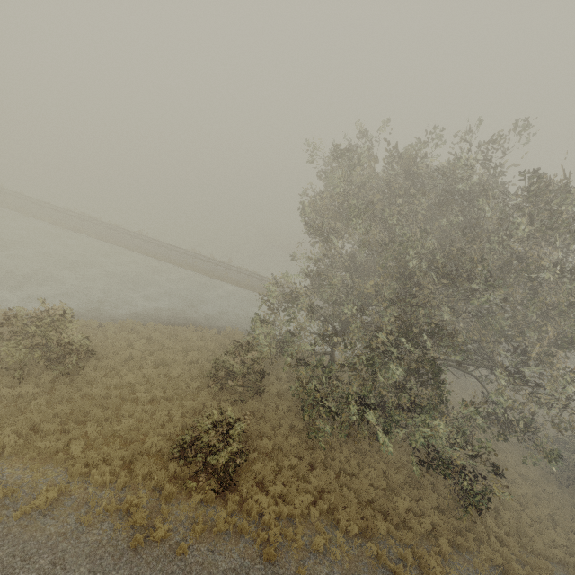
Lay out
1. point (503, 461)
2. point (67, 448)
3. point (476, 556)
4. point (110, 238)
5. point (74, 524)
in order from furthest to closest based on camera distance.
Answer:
point (110, 238), point (503, 461), point (476, 556), point (67, 448), point (74, 524)

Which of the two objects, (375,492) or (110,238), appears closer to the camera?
(375,492)

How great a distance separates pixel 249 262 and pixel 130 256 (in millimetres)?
18364

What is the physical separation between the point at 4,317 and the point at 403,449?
20.3 m

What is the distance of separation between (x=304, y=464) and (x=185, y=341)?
33.3 feet

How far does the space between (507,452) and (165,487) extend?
22.3 meters

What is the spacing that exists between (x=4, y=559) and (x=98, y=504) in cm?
214

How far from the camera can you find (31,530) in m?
7.94

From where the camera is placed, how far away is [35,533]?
791 cm

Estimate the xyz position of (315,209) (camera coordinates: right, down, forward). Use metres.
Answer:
(1.47, -4.04, 14.93)

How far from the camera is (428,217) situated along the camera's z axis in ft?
41.6

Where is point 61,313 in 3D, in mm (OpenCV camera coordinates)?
(-9536, 1081, 12133)

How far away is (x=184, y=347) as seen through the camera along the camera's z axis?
1831 cm

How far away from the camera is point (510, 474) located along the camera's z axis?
17688 millimetres

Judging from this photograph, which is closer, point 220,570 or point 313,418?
point 220,570

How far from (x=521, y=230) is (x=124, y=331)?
64.6ft

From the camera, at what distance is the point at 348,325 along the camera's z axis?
1666 centimetres

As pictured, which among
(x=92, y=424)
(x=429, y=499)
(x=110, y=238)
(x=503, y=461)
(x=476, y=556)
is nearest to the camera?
(x=92, y=424)

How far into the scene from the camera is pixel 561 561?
523 inches

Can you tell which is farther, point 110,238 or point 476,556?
point 110,238

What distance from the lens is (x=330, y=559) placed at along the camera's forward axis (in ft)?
32.5
